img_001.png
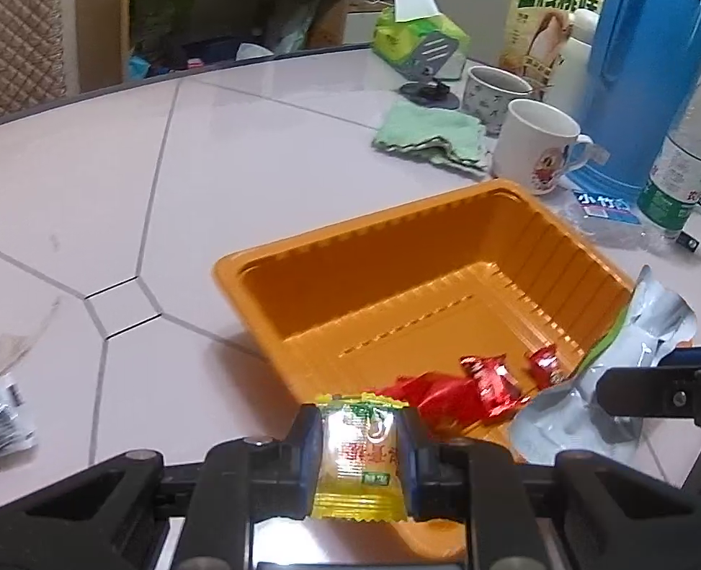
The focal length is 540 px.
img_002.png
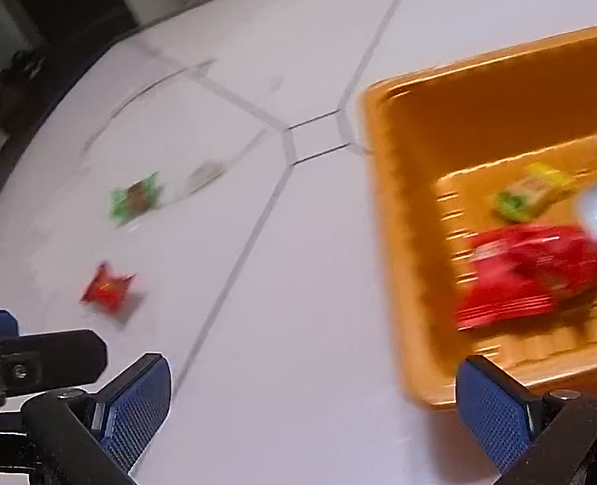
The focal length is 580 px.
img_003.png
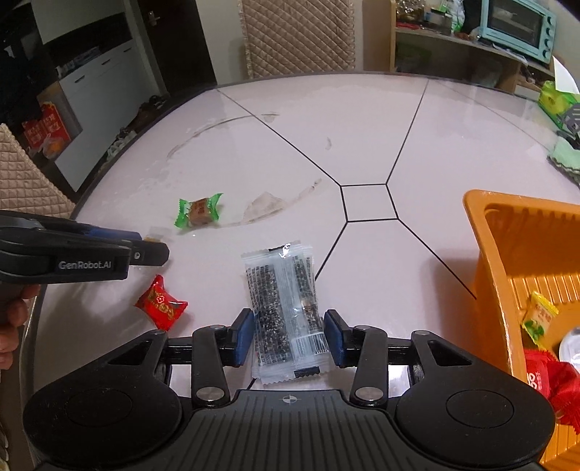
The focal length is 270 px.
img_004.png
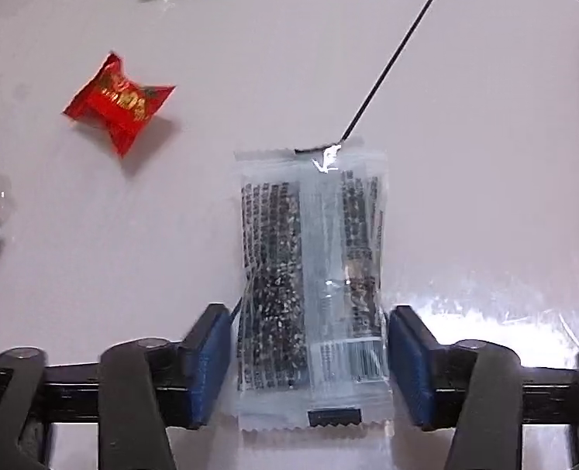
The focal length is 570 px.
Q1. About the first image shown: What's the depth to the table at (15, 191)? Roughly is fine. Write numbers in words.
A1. four hundred forty-three millimetres

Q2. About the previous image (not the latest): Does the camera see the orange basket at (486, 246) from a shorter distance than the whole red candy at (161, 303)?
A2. yes

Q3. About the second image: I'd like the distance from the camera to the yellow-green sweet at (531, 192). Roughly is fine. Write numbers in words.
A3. three hundred twenty-one millimetres

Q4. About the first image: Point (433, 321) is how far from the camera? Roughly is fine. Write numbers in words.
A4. four hundred six millimetres

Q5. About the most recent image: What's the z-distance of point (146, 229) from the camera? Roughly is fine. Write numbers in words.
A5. two hundred nine millimetres

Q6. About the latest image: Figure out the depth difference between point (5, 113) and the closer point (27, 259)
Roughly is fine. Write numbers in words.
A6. thirty-nine millimetres

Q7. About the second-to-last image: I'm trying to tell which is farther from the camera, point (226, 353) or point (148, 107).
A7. point (148, 107)

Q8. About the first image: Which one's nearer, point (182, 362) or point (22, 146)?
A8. point (182, 362)

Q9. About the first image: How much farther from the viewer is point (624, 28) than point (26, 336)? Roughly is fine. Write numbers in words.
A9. one hundred fifty-eight millimetres

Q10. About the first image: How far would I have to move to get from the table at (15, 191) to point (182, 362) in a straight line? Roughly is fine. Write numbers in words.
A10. two hundred seventy-five millimetres

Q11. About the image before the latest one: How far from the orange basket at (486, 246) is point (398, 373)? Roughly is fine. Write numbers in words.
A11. eighty-nine millimetres

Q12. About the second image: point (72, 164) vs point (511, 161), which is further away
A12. point (72, 164)

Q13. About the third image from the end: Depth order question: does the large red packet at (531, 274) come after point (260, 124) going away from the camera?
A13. no

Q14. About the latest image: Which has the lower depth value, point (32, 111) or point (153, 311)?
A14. point (153, 311)

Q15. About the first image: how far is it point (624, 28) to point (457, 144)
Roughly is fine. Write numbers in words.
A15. two hundred forty-one millimetres

